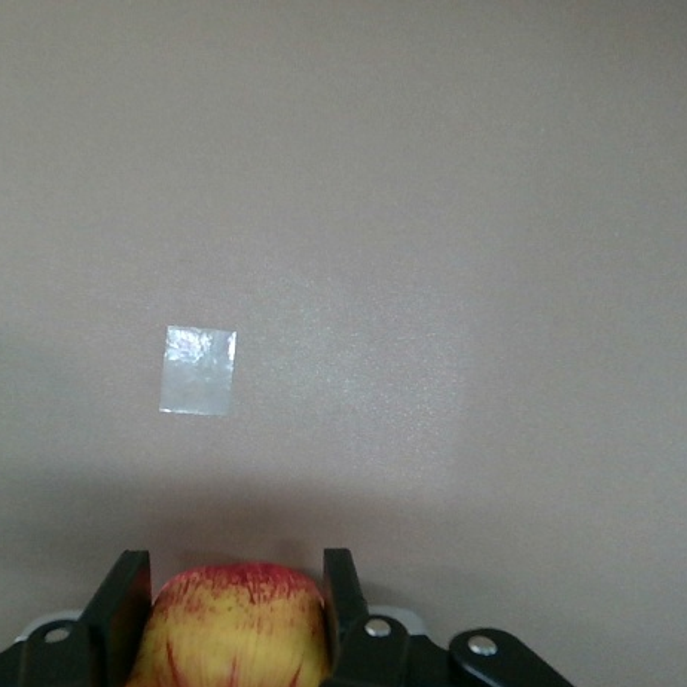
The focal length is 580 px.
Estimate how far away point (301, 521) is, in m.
0.195
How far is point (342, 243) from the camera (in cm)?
20.4
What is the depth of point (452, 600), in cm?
19.2
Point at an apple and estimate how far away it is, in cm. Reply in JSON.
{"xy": [232, 643], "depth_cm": 11.8}
